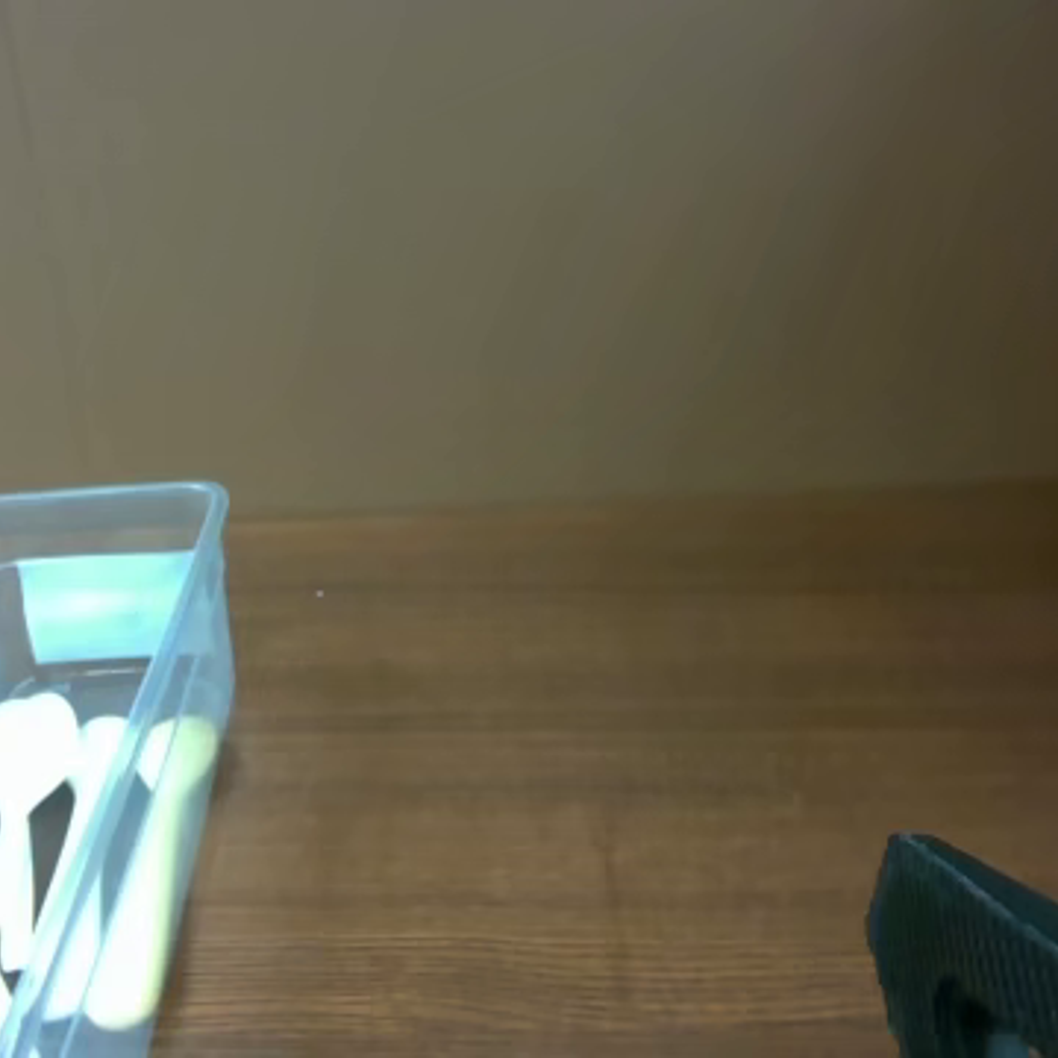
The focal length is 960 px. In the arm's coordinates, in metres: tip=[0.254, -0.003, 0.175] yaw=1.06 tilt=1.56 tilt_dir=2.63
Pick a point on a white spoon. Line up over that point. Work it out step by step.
White spoon: at (22, 739)
Spot straight below the gripper: below the image
Gap right in the image ≈ -0.176 m
Gap up in the image ≈ 0.255 m
Image right, in the arm's axes = (cos(yaw), sin(yaw)) = (cos(1.06), sin(1.06)) = (0.489, 0.872)
Image up, in the arm's axes = (-sin(yaw), cos(yaw)) = (-0.872, 0.489)
Move = gap right * image right + gap up * image up = -0.176 * (0.489, 0.872) + 0.255 * (-0.872, 0.489) = (-0.308, -0.029) m
Goal = tip + move = (0.254, -0.003) + (-0.308, -0.029) = (-0.054, -0.032) m
Distance to move = sqrt((-0.308)^2 + (-0.029)^2) = 0.309 m
Lined up already (within 0.02 m)? 0.309 >= 0.02, so no
